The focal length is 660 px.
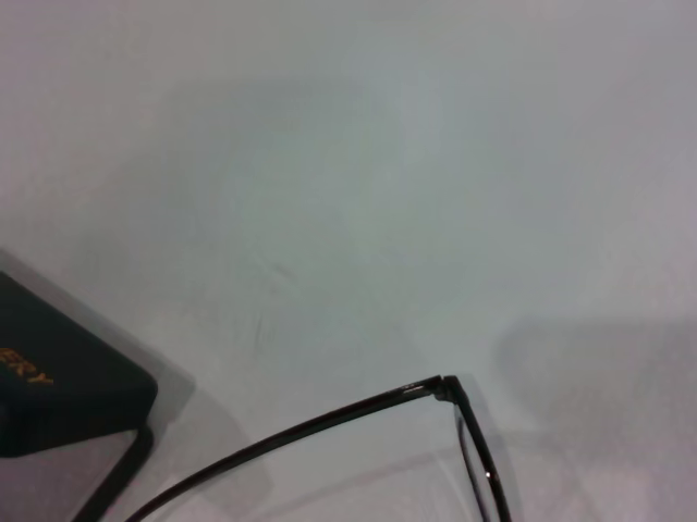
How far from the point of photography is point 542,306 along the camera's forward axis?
27.1cm

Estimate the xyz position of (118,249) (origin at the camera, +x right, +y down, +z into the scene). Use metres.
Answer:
(-0.108, -0.006, 0.301)

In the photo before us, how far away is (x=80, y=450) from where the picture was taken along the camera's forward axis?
10.40 inches

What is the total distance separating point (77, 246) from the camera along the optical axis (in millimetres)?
304

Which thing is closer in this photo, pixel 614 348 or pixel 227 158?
pixel 614 348

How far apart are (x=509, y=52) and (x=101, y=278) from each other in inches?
8.66

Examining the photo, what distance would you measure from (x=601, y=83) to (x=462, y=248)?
0.355 ft

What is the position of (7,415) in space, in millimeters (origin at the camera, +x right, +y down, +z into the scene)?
(-100, 44, 190)

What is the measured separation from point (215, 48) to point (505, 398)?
228 millimetres

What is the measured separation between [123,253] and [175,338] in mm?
50

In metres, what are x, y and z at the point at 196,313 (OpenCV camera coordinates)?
(-0.069, 0.022, 0.284)

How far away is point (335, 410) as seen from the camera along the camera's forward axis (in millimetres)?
262

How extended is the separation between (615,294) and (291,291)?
13.4 cm

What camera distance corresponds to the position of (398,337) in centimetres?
27.1

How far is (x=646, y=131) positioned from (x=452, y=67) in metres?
0.09

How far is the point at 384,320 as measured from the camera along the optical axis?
0.28 m

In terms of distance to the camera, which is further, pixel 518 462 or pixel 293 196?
pixel 293 196

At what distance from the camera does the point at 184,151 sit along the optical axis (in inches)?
12.62

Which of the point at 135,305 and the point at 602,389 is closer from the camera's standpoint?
the point at 602,389

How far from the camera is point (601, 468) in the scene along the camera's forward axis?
0.800 ft

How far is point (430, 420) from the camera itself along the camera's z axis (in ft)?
0.85
